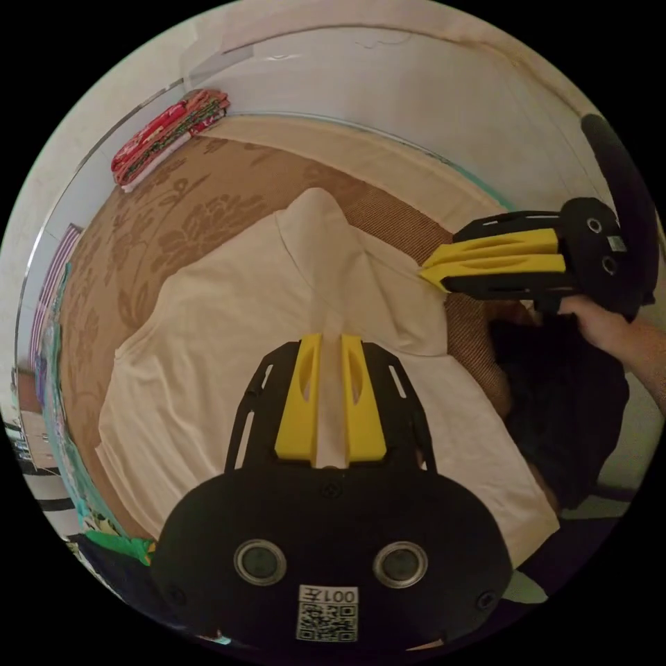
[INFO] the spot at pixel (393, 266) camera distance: 21.8 centimeters.
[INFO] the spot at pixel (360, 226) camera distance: 23.7 centimeters.
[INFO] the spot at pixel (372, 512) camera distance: 4.1 centimeters.
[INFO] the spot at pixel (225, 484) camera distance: 4.5 centimeters.
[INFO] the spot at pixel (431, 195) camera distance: 24.5 centimeters.
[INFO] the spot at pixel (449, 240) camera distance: 22.6 centimeters.
